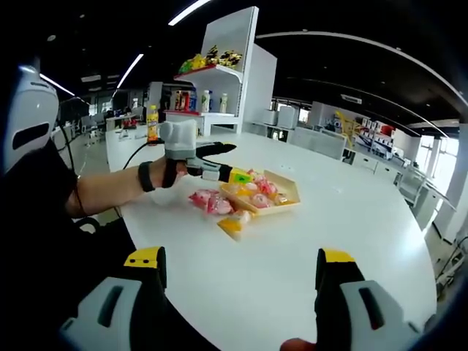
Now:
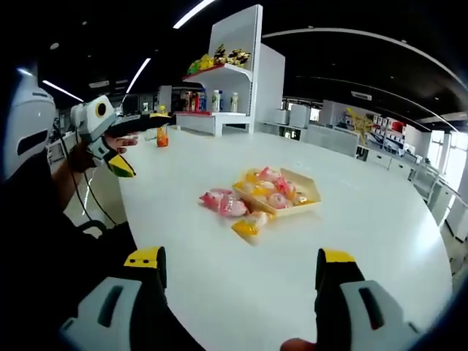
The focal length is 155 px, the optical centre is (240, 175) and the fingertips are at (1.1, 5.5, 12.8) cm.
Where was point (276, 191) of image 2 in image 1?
[259, 192]
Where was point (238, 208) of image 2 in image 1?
[223, 206]
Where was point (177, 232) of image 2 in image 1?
[169, 229]
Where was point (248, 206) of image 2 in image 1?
[233, 205]
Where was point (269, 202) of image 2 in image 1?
[252, 201]
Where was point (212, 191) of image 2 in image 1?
[200, 191]
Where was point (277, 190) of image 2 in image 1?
[260, 191]
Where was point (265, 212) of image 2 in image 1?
[248, 211]
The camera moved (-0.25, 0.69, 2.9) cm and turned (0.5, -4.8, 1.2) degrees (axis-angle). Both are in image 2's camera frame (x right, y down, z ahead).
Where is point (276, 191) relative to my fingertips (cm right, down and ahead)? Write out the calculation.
Match in image 1: (259, 192)
Lens distortion: small
Without the rotation = (259, 192) rotated by (-0.5, 4.8, -1.2) degrees = (273, 193)
Shift in x = 273 - 276 = -3 px, too small to triangulate
Estimated depth: about 33.6 cm
Right of the camera: about 8.0 cm
Down from the camera: about 3.6 cm
Offset = (right, down, depth) - fingertips = (8.0, 3.6, 33.6) - (1.1, 5.5, 12.8) = (6.9, -1.9, 20.8) cm
Between the fingers? no
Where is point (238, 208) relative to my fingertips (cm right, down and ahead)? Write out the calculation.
Match in image 1: (223, 206)
Lens distortion: small
Without the rotation = (223, 206) rotated by (-0.5, 4.8, -1.2) degrees = (237, 207)
Shift in x = 237 - 238 = -1 px, too small to triangulate
Estimated depth: about 27.9 cm
Right of the camera = (x - centre x) * depth / focal length = (238 - 240) * 27.9 / 155 = -0.4 cm
Down from the camera = (y - centre y) * depth / focal length = (208 - 175) * 27.9 / 155 = 5.9 cm
Offset = (right, down, depth) - fingertips = (-0.4, 5.9, 27.9) - (1.1, 5.5, 12.8) = (-1.5, 0.4, 15.1) cm
Between the fingers? no
